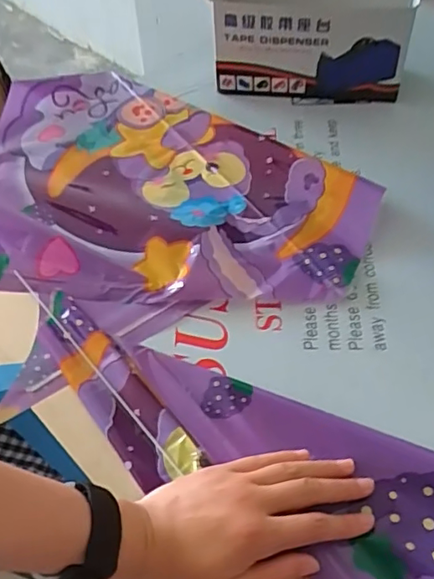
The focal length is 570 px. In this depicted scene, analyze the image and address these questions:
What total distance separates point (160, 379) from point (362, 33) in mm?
433

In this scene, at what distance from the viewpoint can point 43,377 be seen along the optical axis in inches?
18.19

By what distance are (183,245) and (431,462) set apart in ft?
0.927

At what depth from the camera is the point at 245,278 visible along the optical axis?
508mm

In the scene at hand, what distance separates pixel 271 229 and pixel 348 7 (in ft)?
0.834

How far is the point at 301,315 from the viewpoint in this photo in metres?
0.491

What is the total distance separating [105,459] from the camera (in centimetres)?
41.6

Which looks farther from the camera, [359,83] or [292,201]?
[359,83]

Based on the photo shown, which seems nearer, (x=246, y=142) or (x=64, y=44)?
(x=246, y=142)

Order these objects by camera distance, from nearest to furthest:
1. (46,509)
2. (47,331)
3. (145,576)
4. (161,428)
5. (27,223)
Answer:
(46,509), (145,576), (161,428), (47,331), (27,223)

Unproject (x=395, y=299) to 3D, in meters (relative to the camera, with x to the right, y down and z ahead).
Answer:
(0.161, 0.010, 0.516)

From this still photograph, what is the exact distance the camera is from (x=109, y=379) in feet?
1.506

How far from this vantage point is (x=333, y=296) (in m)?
0.501

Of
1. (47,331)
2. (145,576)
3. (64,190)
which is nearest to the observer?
(145,576)

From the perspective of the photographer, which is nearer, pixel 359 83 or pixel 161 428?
pixel 161 428

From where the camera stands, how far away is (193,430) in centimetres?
42.6

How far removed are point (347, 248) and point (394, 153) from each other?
15.6 cm

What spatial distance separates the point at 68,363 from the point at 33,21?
1733mm

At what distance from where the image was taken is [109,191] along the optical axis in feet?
1.987

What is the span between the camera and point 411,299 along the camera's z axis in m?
0.521

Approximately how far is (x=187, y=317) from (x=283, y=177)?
190 millimetres

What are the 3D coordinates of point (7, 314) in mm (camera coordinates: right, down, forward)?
(-195, 24, 525)

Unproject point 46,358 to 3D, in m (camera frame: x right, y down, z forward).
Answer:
(-0.145, 0.059, 0.475)
